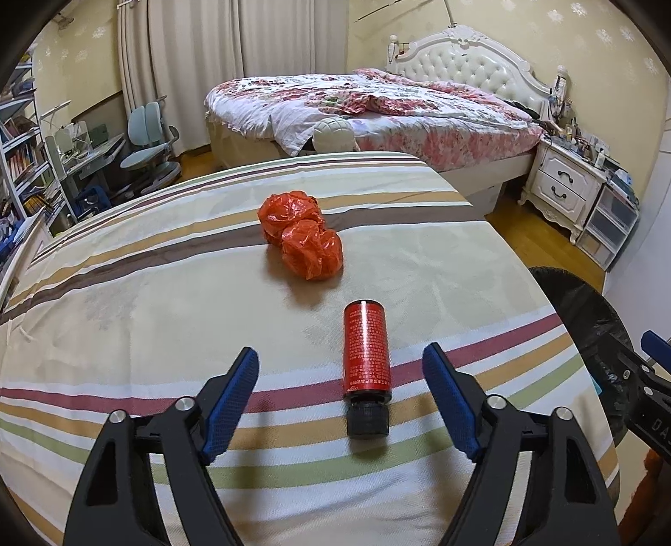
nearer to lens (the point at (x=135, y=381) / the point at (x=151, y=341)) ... the point at (x=135, y=381)
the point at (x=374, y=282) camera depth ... 18.1 cm
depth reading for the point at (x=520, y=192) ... 155.0 cm
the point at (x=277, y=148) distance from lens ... 66.6 cm
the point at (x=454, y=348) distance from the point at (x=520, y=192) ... 204.9 cm
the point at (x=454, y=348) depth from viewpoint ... 14.3 cm
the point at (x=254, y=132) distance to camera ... 68.4 cm
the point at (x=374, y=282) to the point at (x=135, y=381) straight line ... 18.2 cm
